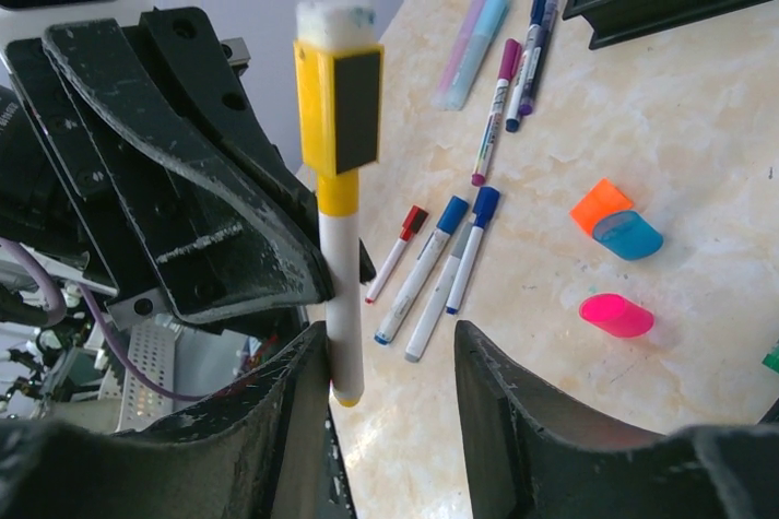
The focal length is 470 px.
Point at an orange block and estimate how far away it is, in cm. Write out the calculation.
Pixel: (604, 201)
Edges: (581, 228), (619, 190)
Apparent size = sqrt((619 - 581)**2 + (228 - 190)**2) = 54 px
Physical size ~ 3.1 cm
Depth = focal length * physical size / apparent size = 470 * 3.1 / 54 = 27.0 cm
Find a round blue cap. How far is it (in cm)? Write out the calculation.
Pixel: (456, 208)
Edges: (444, 230), (462, 199)
Apparent size = sqrt((462 - 444)**2 + (230 - 199)**2) = 36 px
Physical size ~ 3.0 cm
Depth = focal length * physical size / apparent size = 470 * 3.0 / 36 = 39.2 cm
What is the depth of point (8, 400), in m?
2.640
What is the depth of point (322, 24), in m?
0.080
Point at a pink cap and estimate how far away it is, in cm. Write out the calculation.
Pixel: (610, 311)
Edges: (587, 300), (646, 331)
Apparent size = sqrt((646 - 587)**2 + (331 - 300)**2) = 67 px
Physical size ~ 3.6 cm
Depth = focal length * physical size / apparent size = 470 * 3.6 / 67 = 25.3 cm
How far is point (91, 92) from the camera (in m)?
0.138
